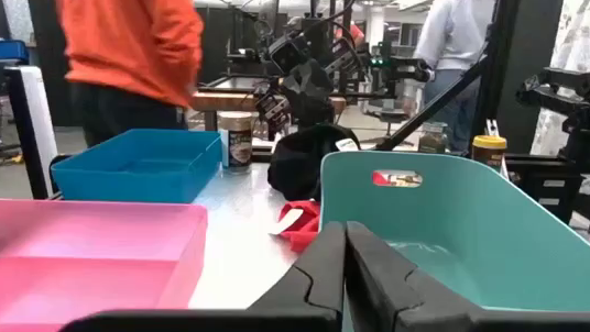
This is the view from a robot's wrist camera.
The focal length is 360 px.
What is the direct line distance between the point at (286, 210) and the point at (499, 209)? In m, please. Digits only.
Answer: 0.279
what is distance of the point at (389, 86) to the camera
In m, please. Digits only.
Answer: 1.933
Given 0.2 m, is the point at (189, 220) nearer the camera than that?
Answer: No.
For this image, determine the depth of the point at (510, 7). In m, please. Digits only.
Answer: 0.647
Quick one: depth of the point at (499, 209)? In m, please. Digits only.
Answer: 0.336
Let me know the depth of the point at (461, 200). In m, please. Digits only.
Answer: 0.407
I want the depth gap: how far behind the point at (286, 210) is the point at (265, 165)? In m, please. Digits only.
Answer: 0.225
